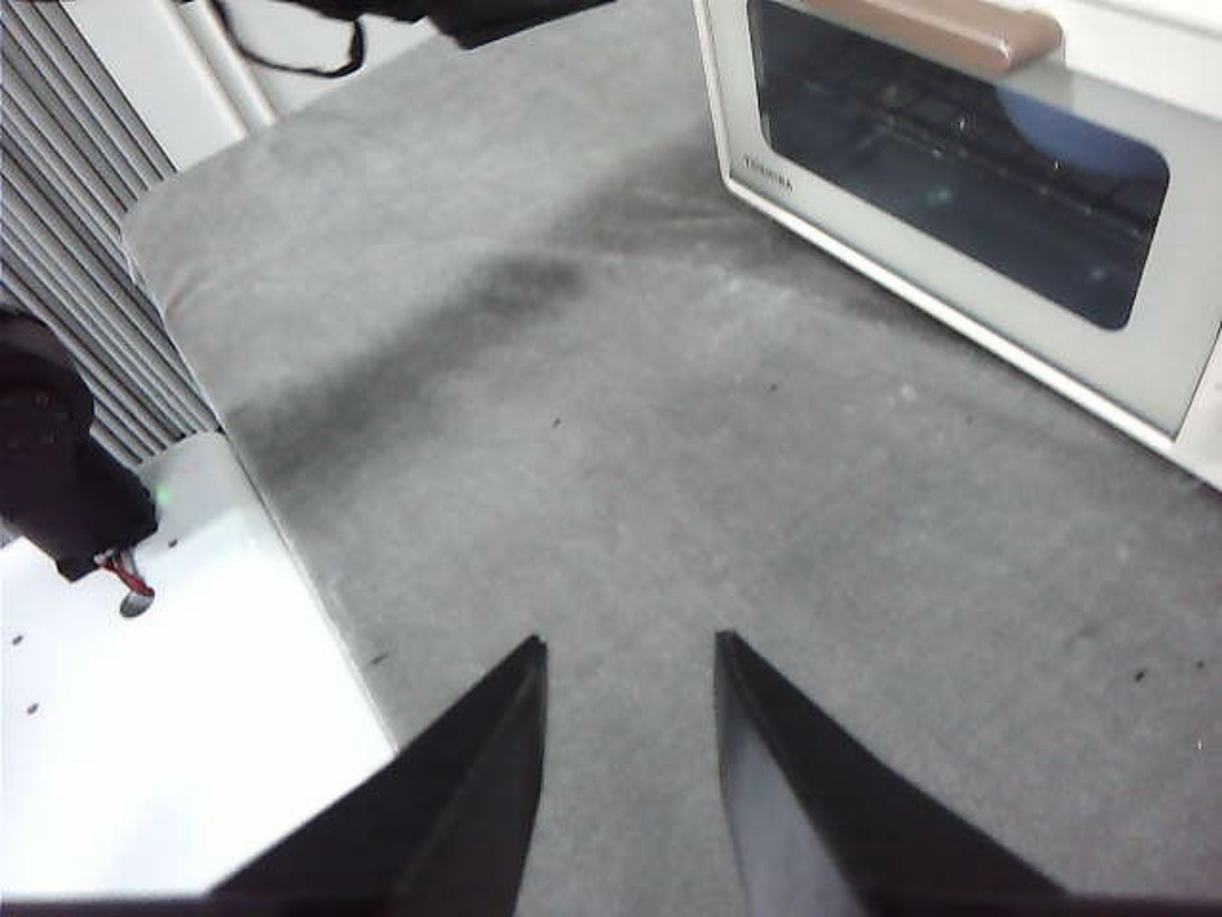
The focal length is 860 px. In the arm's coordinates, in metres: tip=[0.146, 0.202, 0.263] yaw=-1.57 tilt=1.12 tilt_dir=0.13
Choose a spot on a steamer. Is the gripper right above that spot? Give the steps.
Steamer: pixel (1148, 363)
Going straight down, the gripper lands: below the image
Gap right in the image ≈ 0.171 m
Gap up in the image ≈ 0.199 m
Image right, in the arm's axes = (cos(yaw), sin(yaw)) = (cos(-1.57), sin(-1.57)) = (0.001, -1.000)
Image up, in the arm's axes = (-sin(yaw), cos(yaw)) = (1.000, 0.001)
Move = gap right * image right + gap up * image up = 0.171 * (0.001, -1.000) + 0.199 * (1.000, 0.001) = (0.199, -0.171) m
New position = tip + move = (0.146, 0.202) + (0.199, -0.171) = (0.345, 0.031) m
Distance to move = sqrt(0.199^2 + (-0.171)^2) = 0.262 m
Lined up (within 0.02 m)? 0.262 >= 0.02, so no
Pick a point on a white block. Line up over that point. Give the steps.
White block: pixel (155, 726)
Going straight down, the gripper lands: below the image
Gap right in the image ≈ -0.291 m
Gap up in the image ≈ 0.121 m
Image right, in the arm's axes = (cos(yaw), sin(yaw)) = (cos(-1.57), sin(-1.57)) = (0.001, -1.000)
Image up, in the arm's axes = (-sin(yaw), cos(yaw)) = (1.000, 0.001)
Move = gap right * image right + gap up * image up = -0.291 * (0.001, -1.000) + 0.121 * (1.000, 0.001) = (0.121, 0.291) m
New position = tip + move = (0.146, 0.202) + (0.121, 0.291) = (0.267, 0.493) m
Distance to move = sqrt(0.121^2 + 0.291^2) = 0.315 m
Already lined up (within 0.02 m)? 0.315 >= 0.02, so no
